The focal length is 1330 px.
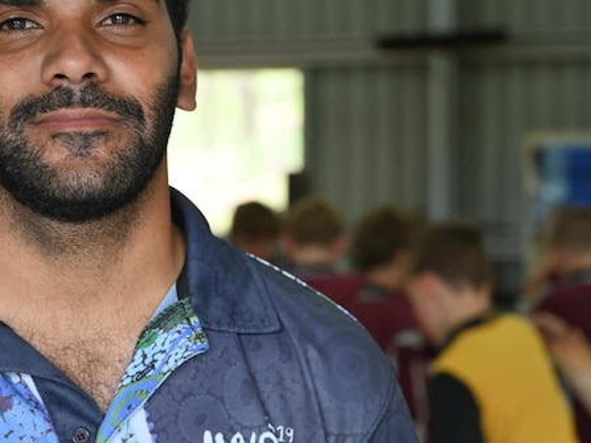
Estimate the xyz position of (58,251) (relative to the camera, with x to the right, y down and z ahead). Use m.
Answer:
(-0.26, 0.03, 1.43)

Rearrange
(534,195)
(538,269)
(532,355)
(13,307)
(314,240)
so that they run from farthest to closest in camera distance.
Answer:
(534,195) > (538,269) > (314,240) > (532,355) > (13,307)

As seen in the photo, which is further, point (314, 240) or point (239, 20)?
point (239, 20)

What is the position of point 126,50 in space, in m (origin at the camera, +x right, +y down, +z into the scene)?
(-0.18, -0.18, 1.42)

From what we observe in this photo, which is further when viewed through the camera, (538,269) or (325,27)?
(325,27)

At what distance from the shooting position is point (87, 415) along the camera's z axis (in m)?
1.35

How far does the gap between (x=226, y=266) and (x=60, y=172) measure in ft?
0.72

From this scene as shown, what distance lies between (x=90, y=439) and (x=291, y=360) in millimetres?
226

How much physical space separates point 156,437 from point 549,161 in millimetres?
9825

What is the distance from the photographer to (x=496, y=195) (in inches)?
441

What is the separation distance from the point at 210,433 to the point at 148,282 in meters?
0.20

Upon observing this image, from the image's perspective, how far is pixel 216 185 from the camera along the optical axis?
11943 mm

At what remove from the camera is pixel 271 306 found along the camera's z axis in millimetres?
1442

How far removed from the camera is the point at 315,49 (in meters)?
11.3

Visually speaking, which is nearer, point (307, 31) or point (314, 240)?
point (314, 240)

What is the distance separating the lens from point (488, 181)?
11193 millimetres

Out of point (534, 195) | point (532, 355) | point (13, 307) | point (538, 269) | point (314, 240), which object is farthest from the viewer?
point (534, 195)

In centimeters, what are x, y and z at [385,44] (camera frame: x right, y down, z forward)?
(74, -145, 1088)

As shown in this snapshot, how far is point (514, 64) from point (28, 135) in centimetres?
997

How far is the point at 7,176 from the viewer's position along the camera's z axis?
1400 mm

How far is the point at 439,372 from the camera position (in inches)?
113

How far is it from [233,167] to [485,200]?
2288mm

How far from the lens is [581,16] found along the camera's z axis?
11.1m
